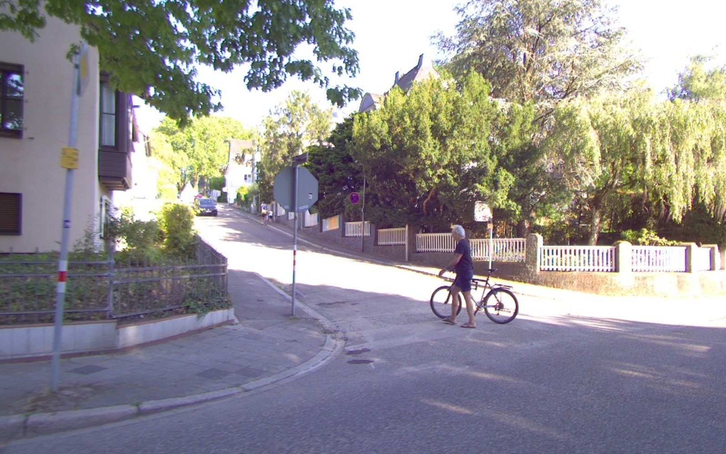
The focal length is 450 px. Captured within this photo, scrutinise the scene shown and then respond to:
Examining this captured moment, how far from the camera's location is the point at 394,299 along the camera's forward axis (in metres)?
10.6

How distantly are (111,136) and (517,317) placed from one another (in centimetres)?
1202

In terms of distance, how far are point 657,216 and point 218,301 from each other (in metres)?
20.3

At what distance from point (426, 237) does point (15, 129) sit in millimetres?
14838

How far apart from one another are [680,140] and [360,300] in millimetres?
10699

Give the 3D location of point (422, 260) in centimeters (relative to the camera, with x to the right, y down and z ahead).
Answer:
(262, 142, 1953)

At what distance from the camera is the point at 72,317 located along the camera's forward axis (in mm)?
5603

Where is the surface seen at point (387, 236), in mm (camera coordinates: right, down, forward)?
(1265, 449, 23050)

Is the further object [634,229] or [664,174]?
[634,229]

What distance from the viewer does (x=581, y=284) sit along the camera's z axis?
14773 mm

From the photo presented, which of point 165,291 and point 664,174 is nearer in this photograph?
point 165,291

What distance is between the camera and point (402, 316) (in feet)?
29.2

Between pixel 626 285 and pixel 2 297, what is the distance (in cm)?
1593

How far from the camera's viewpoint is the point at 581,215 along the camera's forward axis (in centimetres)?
2463

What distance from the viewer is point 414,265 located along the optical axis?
1815 centimetres

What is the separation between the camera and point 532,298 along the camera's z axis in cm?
1179

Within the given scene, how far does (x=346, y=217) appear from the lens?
26829 mm

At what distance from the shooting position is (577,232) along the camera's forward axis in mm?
24838

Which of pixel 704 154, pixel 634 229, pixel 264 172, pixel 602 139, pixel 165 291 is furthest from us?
pixel 264 172

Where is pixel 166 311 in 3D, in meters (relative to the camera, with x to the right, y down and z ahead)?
(-2.93, 1.21, 6.77)

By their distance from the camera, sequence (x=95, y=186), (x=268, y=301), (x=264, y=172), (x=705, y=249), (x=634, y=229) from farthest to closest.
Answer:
(x=264, y=172) > (x=634, y=229) > (x=705, y=249) > (x=95, y=186) > (x=268, y=301)

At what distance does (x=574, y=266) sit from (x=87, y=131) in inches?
608

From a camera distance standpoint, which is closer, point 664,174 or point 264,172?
point 664,174
